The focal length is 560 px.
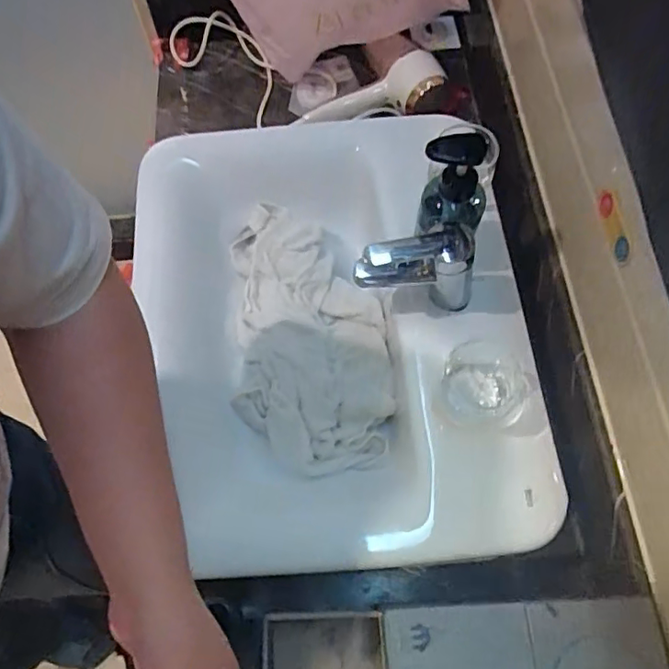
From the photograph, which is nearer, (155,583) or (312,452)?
(155,583)

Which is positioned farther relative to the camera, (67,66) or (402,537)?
(67,66)

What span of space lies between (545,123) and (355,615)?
0.56 metres

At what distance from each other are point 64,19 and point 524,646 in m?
1.05

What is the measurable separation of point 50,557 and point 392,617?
0.37m

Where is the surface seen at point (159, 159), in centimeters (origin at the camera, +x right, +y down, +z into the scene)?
(-22.7, -22.6, 72.1)

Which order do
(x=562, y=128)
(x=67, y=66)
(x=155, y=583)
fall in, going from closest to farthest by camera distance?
(x=155, y=583) < (x=562, y=128) < (x=67, y=66)

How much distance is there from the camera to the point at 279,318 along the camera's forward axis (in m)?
0.69

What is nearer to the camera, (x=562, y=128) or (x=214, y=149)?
(x=562, y=128)

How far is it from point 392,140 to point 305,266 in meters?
0.21

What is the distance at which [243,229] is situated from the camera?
2.446ft

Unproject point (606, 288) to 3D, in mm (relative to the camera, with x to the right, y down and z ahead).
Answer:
(269, -45, 568)

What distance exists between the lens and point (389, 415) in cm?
65.9

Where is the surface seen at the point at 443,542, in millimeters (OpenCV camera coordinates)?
(106, 205, 551)

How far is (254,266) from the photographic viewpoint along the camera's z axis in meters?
0.73

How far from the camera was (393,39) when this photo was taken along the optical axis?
2.900 feet

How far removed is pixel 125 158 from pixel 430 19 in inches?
21.90

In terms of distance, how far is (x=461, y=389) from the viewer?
1.966ft

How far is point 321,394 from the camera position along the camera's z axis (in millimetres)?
650

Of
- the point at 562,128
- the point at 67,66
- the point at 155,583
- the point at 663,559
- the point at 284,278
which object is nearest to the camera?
the point at 155,583

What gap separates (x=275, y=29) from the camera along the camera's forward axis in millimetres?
779

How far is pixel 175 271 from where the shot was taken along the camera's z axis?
2.431 feet

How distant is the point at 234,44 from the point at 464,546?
2.769ft
